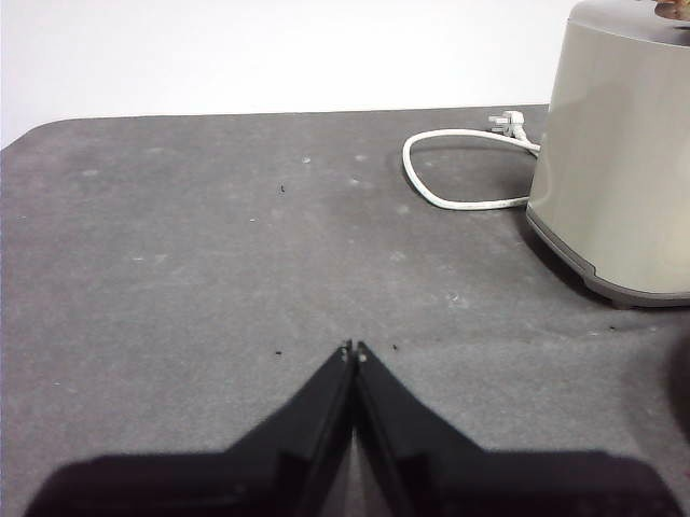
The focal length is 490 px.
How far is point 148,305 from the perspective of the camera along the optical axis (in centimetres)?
35.3

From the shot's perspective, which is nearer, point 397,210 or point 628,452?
point 628,452

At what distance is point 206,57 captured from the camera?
2.341ft

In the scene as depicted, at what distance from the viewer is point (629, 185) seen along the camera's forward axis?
0.300 meters

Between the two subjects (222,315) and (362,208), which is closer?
(222,315)

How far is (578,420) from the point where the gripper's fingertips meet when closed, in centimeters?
19.2

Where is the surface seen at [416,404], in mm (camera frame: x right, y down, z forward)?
(12, 28, 95)

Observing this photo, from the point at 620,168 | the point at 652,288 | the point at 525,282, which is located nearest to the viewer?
the point at 620,168

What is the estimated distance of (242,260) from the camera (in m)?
0.404

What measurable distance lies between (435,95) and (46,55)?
569 millimetres

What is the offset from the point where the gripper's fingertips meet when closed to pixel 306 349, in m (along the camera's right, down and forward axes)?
(-0.030, 0.031, 0.182)

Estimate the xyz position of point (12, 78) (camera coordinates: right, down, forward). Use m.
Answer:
(-0.484, -0.258, 0.695)

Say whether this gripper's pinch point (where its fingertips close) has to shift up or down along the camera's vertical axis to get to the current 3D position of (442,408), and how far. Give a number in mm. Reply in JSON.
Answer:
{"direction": "down", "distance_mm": 57}

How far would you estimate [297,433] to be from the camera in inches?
3.32

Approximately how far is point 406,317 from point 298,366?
0.086 metres

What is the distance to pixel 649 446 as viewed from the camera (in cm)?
25.3

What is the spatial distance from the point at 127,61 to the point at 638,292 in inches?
27.75

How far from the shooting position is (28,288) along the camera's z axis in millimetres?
371

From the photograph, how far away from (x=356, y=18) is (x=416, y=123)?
0.173 meters

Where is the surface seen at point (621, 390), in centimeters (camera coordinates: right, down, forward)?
(15.5, 7.6, 28.4)

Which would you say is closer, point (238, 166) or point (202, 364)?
point (202, 364)

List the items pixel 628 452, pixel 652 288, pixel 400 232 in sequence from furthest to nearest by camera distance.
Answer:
pixel 400 232 > pixel 652 288 > pixel 628 452

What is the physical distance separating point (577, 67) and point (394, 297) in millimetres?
201

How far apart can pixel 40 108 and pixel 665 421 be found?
835 millimetres

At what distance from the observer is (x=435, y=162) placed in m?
0.592

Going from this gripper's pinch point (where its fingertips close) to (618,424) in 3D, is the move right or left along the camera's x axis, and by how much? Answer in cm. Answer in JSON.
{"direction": "right", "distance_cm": 14.3}

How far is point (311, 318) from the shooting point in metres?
0.341
